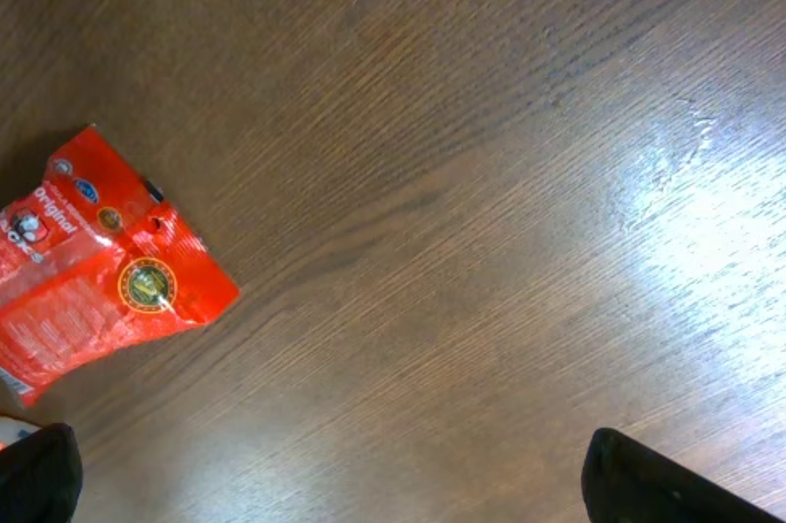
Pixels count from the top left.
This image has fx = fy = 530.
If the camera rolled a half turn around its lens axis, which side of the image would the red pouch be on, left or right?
Right
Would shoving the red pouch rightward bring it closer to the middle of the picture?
Yes
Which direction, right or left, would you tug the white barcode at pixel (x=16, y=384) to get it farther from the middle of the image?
Left
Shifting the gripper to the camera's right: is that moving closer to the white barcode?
No
